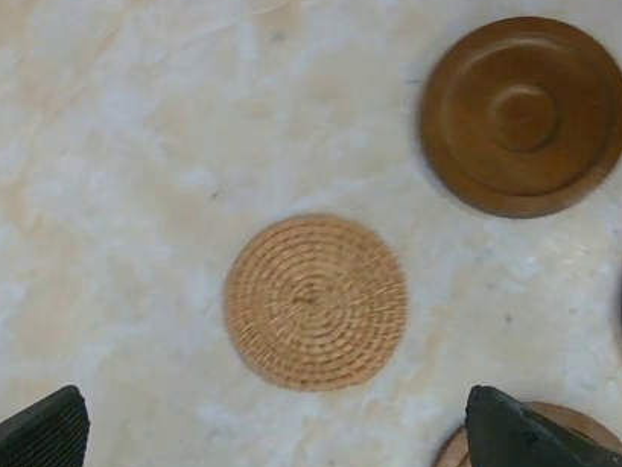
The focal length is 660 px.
The distance of the brown coaster seen at (526, 105) from the small-looking coaster seen at (315, 294) is about 6.1 inches.
For the brown coaster seen at (526, 105), the width is 4.3 inches.
The width of the small-looking coaster seen at (315, 294) is 3.9 inches.
